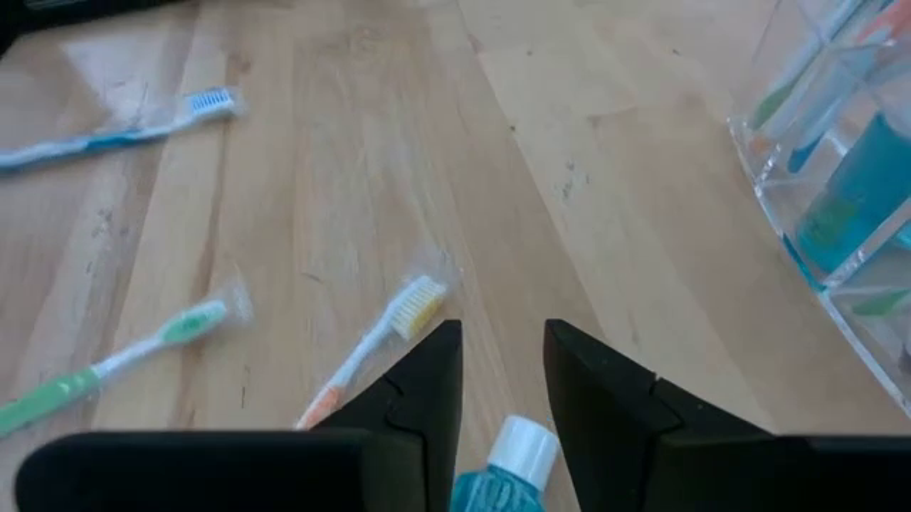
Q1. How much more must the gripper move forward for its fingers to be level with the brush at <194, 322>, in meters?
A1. around 0.098 meters

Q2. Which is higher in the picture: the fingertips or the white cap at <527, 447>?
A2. the fingertips

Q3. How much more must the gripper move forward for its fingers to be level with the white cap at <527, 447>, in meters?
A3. around 0.033 meters

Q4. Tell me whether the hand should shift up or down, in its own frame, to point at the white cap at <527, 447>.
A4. down

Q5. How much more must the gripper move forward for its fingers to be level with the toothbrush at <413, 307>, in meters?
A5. around 0.098 meters

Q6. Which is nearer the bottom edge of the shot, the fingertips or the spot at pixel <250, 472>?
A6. the spot at pixel <250, 472>

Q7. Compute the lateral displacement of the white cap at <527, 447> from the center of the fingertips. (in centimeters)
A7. right: 1.4 centimeters

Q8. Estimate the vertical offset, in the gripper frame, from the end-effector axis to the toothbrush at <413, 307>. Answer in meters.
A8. down: 0.042 meters

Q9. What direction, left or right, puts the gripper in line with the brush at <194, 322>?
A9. left

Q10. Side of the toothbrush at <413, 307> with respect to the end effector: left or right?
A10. left

